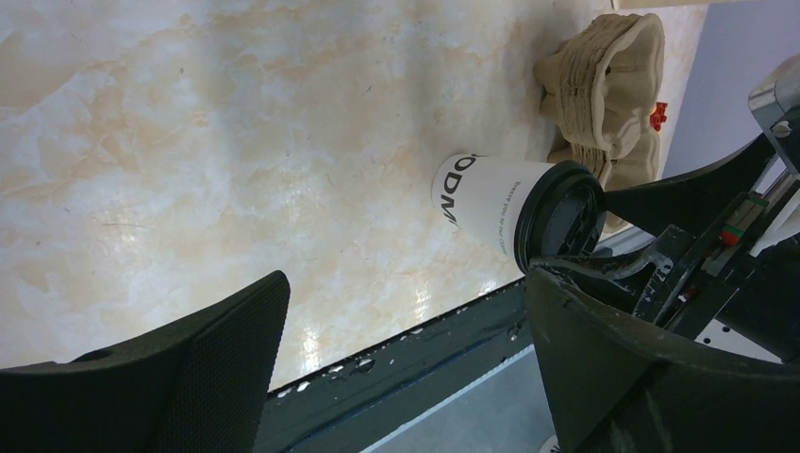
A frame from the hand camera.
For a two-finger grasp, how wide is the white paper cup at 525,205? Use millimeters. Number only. 72
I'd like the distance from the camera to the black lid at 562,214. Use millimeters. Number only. 281
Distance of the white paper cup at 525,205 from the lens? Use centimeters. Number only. 27.6
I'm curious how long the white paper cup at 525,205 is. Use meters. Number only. 0.132
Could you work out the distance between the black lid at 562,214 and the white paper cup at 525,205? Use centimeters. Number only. 2.8
